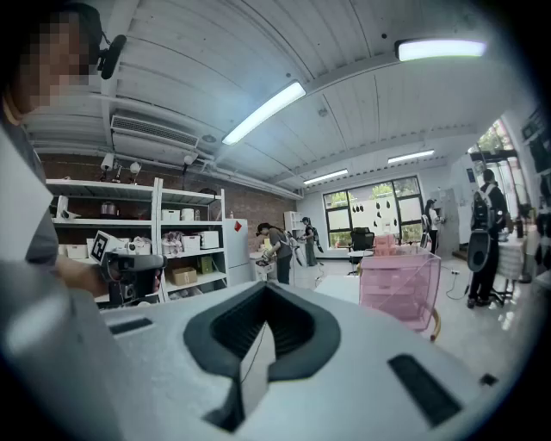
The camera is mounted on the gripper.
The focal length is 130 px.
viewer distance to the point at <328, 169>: 3.53 m
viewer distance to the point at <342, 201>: 4.61 m
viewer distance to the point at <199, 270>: 2.05 m
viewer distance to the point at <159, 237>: 1.32 m
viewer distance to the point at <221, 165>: 2.97 m
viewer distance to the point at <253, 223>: 3.61 m
